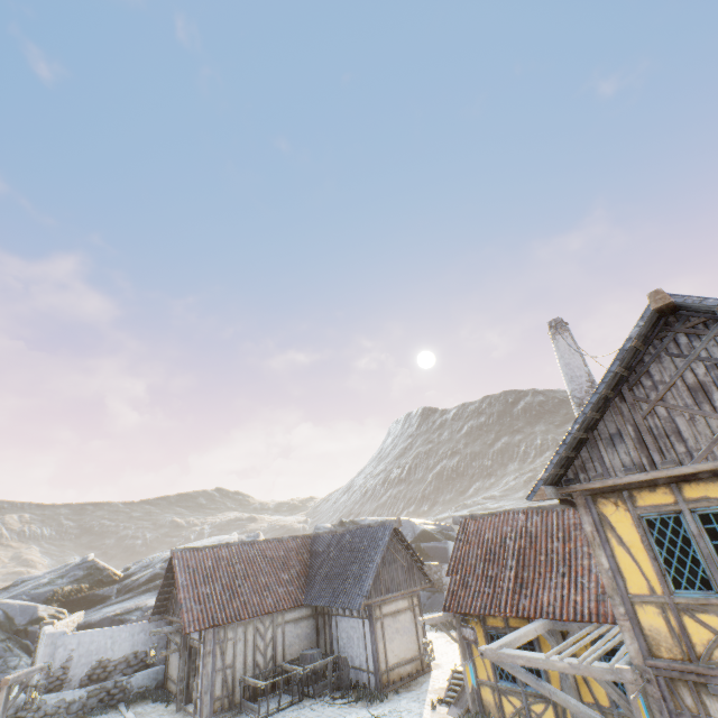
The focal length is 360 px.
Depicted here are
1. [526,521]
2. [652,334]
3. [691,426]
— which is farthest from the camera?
[526,521]

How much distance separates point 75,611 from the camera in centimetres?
2752

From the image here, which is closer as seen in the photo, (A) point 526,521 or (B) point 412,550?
(A) point 526,521

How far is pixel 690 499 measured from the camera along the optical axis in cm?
633

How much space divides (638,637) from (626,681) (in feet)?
2.80

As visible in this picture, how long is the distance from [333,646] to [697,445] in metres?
17.0

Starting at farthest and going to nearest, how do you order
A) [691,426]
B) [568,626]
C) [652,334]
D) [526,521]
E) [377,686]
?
[377,686], [526,521], [568,626], [652,334], [691,426]

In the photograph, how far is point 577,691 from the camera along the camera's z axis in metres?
9.40

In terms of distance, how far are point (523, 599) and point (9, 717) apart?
20921 millimetres

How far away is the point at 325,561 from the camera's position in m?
18.7

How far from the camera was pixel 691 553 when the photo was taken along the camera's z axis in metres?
6.18

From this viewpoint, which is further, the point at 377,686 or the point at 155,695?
the point at 155,695

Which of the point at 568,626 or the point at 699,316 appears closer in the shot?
the point at 699,316

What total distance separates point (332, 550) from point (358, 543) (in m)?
2.09

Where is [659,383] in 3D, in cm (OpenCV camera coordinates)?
(568, 46, 679)

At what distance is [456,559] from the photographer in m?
13.7

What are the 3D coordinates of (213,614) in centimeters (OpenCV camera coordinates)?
(-612, 1075, 1512)

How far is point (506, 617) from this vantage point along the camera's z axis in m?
11.2

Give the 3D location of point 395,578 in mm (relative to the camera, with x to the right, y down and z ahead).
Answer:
(1673, 10061, 16469)

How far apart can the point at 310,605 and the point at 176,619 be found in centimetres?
624

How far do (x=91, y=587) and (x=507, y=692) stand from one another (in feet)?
111

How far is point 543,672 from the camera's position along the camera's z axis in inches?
398

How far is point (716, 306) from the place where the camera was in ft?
19.5
